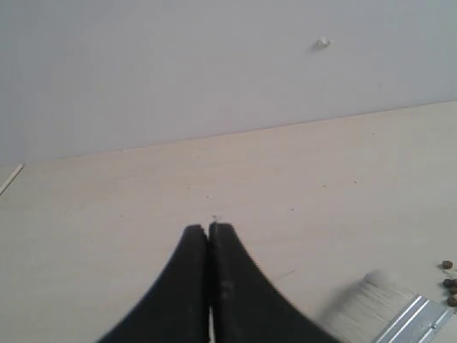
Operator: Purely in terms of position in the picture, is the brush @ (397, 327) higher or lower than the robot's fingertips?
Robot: In the picture, the brush @ (397, 327) appears lower than the robot's fingertips.
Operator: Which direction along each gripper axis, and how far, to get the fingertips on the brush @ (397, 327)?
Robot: Shift 14.6 centimetres right, 17.4 centimetres down and 15.5 centimetres forward.
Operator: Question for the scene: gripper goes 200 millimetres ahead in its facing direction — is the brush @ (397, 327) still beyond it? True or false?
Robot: False
